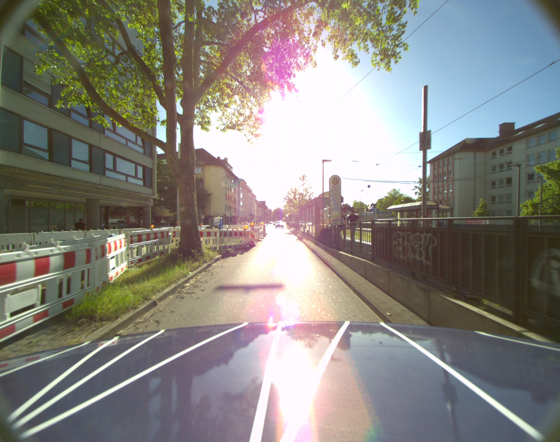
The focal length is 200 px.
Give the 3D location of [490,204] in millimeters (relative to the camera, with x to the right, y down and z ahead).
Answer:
(45643, -4078, 42898)

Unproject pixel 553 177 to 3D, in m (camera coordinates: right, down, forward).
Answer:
(34.85, -5.90, 25.17)

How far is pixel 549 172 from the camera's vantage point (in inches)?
1003

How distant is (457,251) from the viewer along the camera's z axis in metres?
2.35

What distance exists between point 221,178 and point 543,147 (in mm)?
59818

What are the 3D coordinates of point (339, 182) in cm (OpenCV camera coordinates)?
(252, -177, 854)

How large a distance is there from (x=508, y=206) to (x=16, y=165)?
65.1m

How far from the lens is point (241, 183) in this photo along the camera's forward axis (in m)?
63.2

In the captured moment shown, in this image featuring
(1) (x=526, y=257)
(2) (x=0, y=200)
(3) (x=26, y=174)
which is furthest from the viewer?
(3) (x=26, y=174)

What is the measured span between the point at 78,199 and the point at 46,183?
172 centimetres

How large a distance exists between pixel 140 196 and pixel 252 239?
436 inches

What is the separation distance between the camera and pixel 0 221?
849 cm

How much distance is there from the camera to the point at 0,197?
844cm

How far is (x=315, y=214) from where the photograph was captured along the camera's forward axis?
12.5 meters

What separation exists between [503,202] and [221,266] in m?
58.3

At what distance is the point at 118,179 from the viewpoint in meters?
14.8

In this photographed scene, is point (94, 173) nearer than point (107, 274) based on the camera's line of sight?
No

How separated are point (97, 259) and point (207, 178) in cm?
4264

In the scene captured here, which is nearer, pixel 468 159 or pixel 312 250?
pixel 312 250

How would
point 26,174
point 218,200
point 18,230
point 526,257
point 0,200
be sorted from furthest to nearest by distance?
point 218,200, point 18,230, point 26,174, point 0,200, point 526,257

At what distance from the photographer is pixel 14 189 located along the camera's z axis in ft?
29.0

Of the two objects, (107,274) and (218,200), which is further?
(218,200)

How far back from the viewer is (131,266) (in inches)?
228
